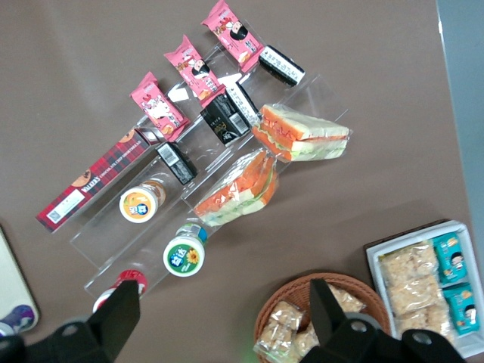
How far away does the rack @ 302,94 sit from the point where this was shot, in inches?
23.4
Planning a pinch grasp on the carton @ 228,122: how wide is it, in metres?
0.055
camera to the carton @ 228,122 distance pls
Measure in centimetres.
45.4
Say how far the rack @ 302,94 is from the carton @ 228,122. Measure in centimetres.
21.8
